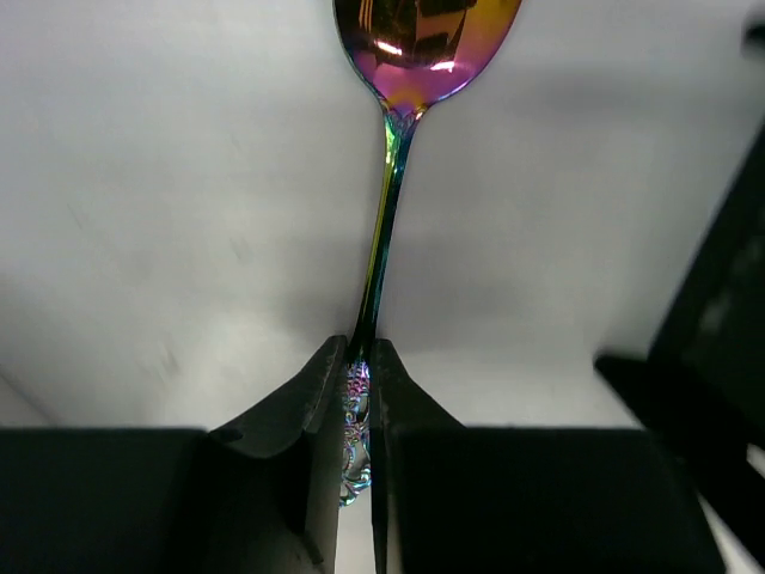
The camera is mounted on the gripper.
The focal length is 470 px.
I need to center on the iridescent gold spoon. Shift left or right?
Right.
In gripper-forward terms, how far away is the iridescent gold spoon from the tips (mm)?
30 millimeters.
